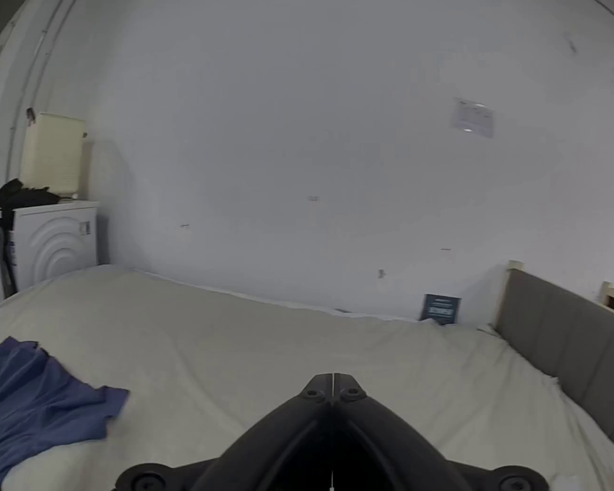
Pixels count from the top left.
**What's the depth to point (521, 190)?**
99.1 centimetres

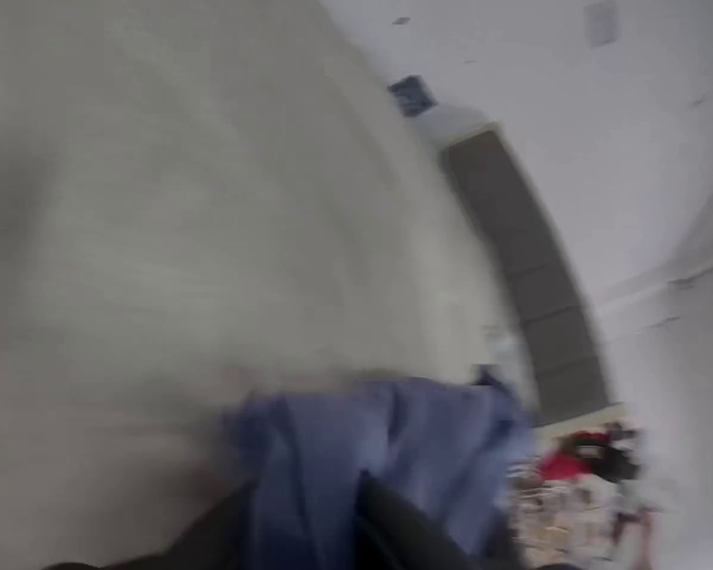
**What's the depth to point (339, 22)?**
49.7 centimetres

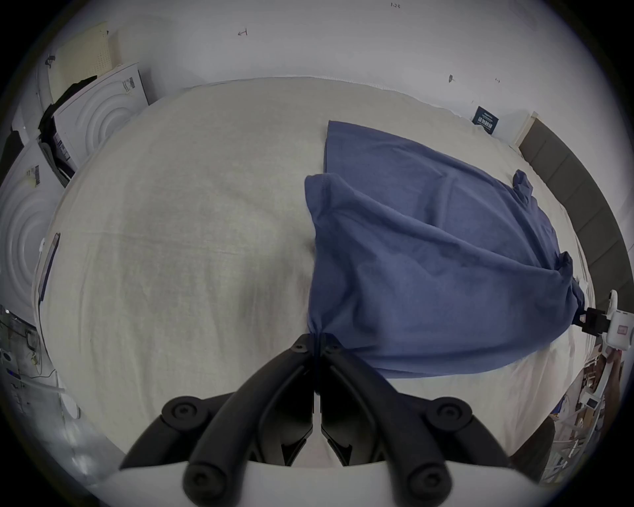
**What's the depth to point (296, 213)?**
17.9 centimetres

